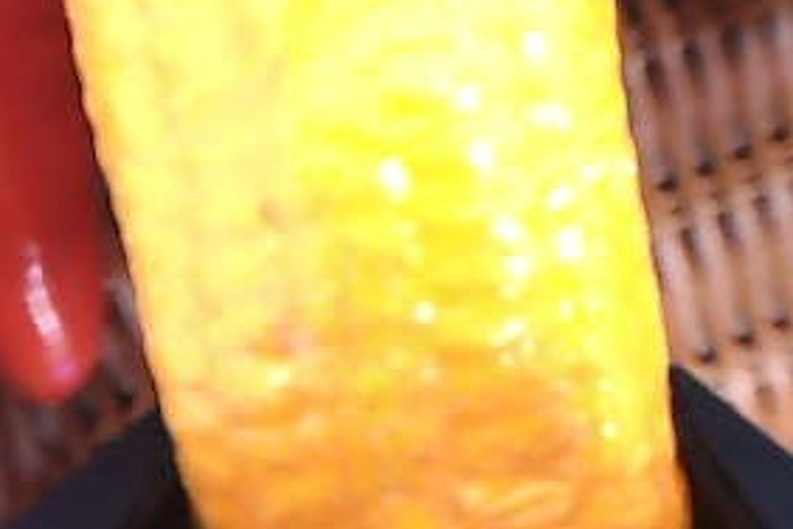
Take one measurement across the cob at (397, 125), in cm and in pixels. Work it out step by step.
Real size ≈ 3.7 cm
Endpoints: (110, 190), (620, 76)
Size in the image = √((620 - 110)² + (190 - 76)²) = 523 px
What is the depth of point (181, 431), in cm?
8.9
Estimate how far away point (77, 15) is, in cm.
8.9
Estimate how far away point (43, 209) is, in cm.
14.4
